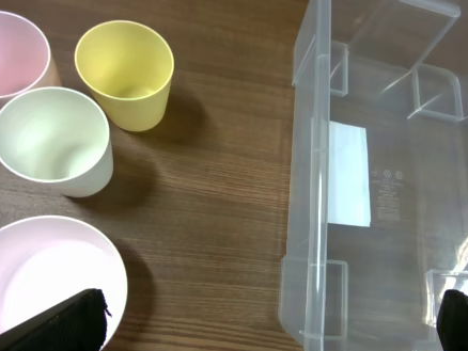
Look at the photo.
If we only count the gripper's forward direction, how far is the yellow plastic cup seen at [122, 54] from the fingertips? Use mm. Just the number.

270

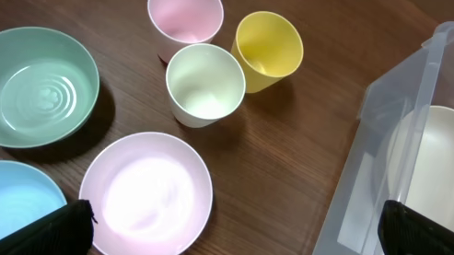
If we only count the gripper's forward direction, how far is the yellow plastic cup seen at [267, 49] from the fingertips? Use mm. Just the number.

298

